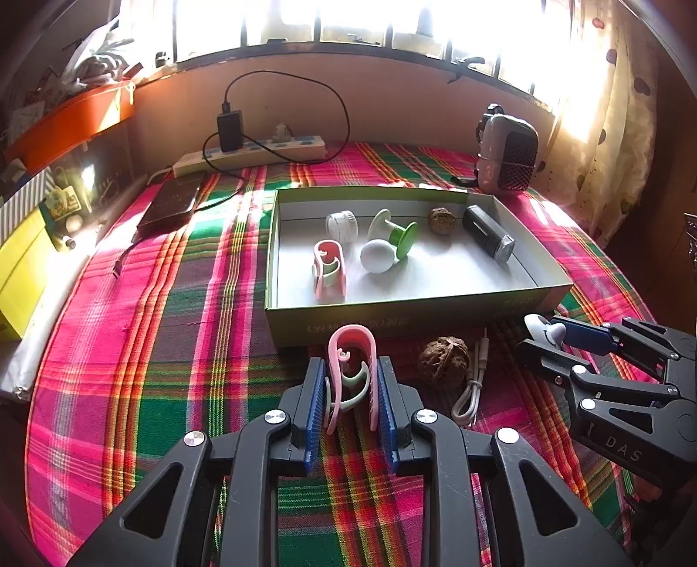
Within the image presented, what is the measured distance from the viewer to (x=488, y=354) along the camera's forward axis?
16.4 centimetres

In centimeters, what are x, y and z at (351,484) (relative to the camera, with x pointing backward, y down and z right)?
(-10.8, 9.2, 0.1)

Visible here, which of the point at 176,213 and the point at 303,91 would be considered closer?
the point at 176,213

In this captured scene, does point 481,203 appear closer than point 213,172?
Yes

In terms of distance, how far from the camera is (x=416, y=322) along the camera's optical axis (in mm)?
159

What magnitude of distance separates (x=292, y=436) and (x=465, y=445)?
0.05 metres

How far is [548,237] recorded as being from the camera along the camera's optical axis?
0.29 m

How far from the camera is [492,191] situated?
0.34 meters

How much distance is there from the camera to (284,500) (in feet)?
0.33

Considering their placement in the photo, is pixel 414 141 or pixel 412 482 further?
pixel 414 141

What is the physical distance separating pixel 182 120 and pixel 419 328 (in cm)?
55.2

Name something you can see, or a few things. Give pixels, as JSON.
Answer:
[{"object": "coiled white cable", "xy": [468, 394]}]

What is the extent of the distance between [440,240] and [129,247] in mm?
328

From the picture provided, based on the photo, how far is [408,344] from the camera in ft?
0.55

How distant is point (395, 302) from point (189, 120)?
0.53m

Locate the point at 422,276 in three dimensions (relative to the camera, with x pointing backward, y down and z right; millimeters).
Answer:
(-210, -16, 60)

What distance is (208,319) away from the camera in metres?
0.17

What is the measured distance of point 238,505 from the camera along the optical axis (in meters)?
0.04
